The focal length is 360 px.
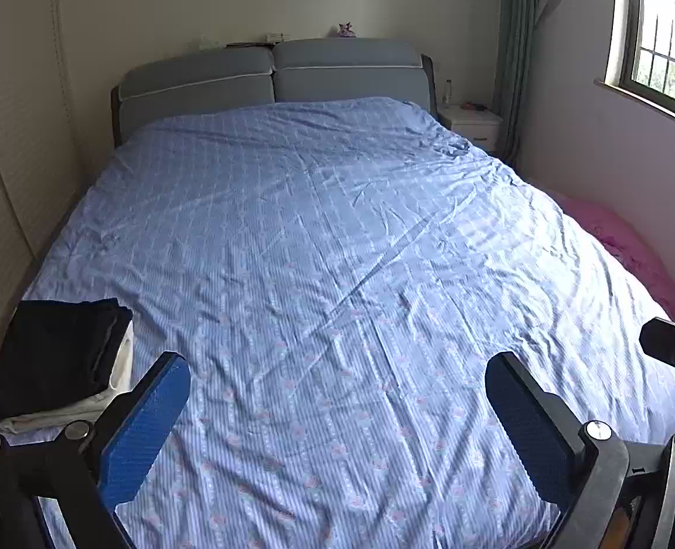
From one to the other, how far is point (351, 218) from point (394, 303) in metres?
0.325

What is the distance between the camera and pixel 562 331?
0.635 m

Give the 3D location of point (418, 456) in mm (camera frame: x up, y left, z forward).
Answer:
(-272, -120, 480)

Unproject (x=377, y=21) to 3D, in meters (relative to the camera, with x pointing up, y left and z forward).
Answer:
(1.543, -0.247, 1.800)

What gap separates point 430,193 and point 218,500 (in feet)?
3.224

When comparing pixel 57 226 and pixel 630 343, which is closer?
pixel 630 343

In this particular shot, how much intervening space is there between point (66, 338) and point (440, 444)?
26.13 inches

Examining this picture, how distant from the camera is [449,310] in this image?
692mm

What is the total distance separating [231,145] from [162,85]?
0.699m

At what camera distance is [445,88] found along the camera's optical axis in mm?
2135

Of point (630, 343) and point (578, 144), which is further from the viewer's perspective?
point (578, 144)

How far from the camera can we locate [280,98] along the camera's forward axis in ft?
5.587

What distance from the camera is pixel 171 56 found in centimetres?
164.9

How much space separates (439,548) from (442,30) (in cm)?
253.9

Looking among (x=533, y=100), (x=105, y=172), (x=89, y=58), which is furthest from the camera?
(x=533, y=100)

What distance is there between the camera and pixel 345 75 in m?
1.714

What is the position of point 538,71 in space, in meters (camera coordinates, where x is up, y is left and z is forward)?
(1.234, -1.251, 1.707)

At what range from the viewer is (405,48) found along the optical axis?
1794 mm

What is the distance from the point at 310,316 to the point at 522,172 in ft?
6.783

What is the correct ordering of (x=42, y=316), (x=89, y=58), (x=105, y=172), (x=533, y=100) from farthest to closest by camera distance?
(x=533, y=100), (x=89, y=58), (x=105, y=172), (x=42, y=316)

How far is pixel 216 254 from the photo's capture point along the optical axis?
826 mm

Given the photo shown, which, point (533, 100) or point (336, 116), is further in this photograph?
point (533, 100)

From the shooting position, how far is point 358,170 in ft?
3.881
